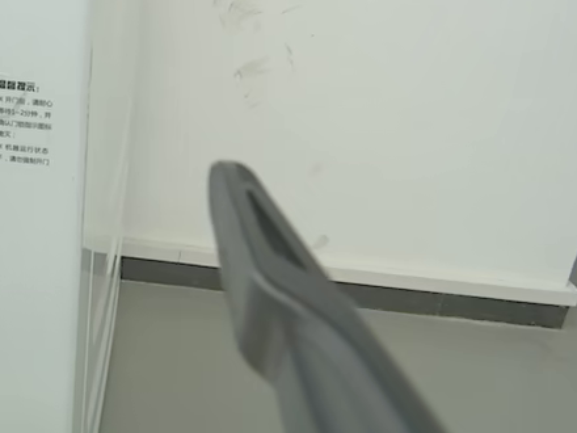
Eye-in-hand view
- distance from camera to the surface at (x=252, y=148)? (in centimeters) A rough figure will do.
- About 100 cm.
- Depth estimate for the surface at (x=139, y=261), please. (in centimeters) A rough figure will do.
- About 108 cm.
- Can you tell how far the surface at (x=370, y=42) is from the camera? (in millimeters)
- About 958 mm.
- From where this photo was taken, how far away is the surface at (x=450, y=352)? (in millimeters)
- About 1086 mm.
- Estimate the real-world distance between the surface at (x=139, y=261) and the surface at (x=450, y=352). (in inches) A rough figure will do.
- About 19 in.
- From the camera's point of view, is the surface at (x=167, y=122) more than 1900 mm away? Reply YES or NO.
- NO.
